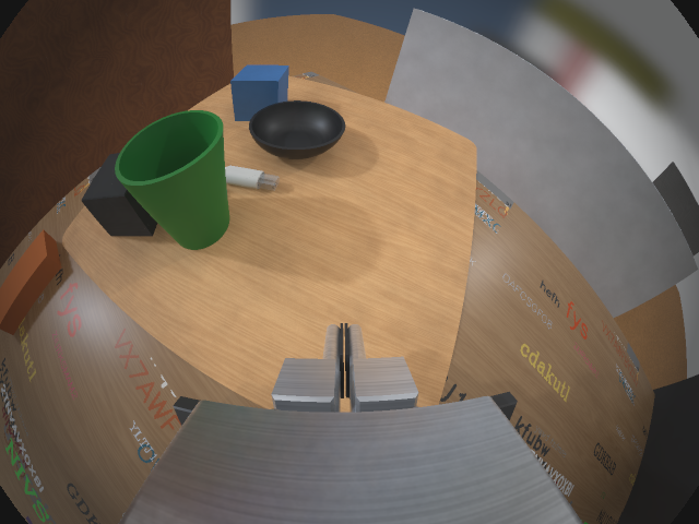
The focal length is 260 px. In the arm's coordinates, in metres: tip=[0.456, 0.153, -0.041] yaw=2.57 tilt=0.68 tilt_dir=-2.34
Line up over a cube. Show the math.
Cube: pixel (116, 204)
Where the gripper would land if lowered vertically: (335, 353)
Gap right in the picture ≈ -0.166 m
Gap up in the picture ≈ 0.077 m
Picture right, in the arm's axes = (cos(yaw), sin(yaw)) = (cos(2.57), sin(2.57)) = (-0.841, 0.541)
Picture up, in the arm's axes = (-sin(yaw), cos(yaw)) = (-0.541, -0.841)
Move = gap right × picture right + gap up × picture up = -0.166 × (-0.841, 0.541) + 0.077 × (-0.541, -0.841) = (0.098, -0.155) m
New position = tip + move = (0.456, 0.153) + (0.098, -0.155) = (0.554, -0.002) m
Length of the move = √(0.098² + (-0.155)²) = 0.183 m
Lined up before moving (within 0.02 m)? 0.183 ≥ 0.02, so no
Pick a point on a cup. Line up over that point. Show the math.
Cup: pixel (187, 189)
Where the gripper would land if lowered vertically: (335, 353)
Gap right in the picture ≈ -0.088 m
Gap up in the picture ≈ 0.066 m
Picture right, in the arm's axes = (cos(yaw), sin(yaw)) = (cos(2.57), sin(2.57)) = (-0.841, 0.541)
Picture up, in the arm's axes = (-sin(yaw), cos(yaw)) = (-0.541, -0.841)
Move = gap right × picture right + gap up × picture up = -0.088 × (-0.841, 0.541) + 0.066 × (-0.541, -0.841) = (0.038, -0.103) m
New position = tip + move = (0.456, 0.153) + (0.038, -0.103) = (0.494, 0.050) m
Length of the move = √(0.038² + (-0.103)²) = 0.110 m
Lined up before moving (within 0.02 m)? 0.110 ≥ 0.02, so no
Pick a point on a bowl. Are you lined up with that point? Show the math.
Bowl: pixel (296, 129)
Where the gripper would land if lowered vertically: (335, 353)
Gap right in the picture ≈ -0.044 m
Gap up in the picture ≈ 0.220 m
Picture right, in the arm's axes = (cos(yaw), sin(yaw)) = (cos(2.57), sin(2.57)) = (-0.841, 0.541)
Picture up, in the arm's axes = (-sin(yaw), cos(yaw)) = (-0.541, -0.841)
Move = gap right × picture right + gap up × picture up = -0.044 × (-0.841, 0.541) + 0.220 × (-0.541, -0.841) = (-0.082, -0.209) m
New position = tip + move = (0.456, 0.153) + (-0.082, -0.209) = (0.374, -0.056) m
Length of the move = √((-0.082)² + (-0.209)²) = 0.225 m
Lined up (within 0.02 m)? 0.225 ≥ 0.02, so no
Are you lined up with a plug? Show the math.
Plug: pixel (250, 178)
Where the gripper would land if lowered vertically: (335, 353)
Gap right in the picture ≈ -0.073 m
Gap up in the picture ≈ 0.132 m
Picture right, in the arm's axes = (cos(yaw), sin(yaw)) = (cos(2.57), sin(2.57)) = (-0.841, 0.541)
Picture up, in the arm's axes = (-sin(yaw), cos(yaw)) = (-0.541, -0.841)
Move = gap right × picture right + gap up × picture up = -0.073 × (-0.841, 0.541) + 0.132 × (-0.541, -0.841) = (-0.010, -0.151) m
New position = tip + move = (0.456, 0.153) + (-0.010, -0.151) = (0.446, 0.002) m
Length of the move = √((-0.010)² + (-0.151)²) = 0.151 m
Lined up (within 0.02 m)? 0.151 ≥ 0.02, so no
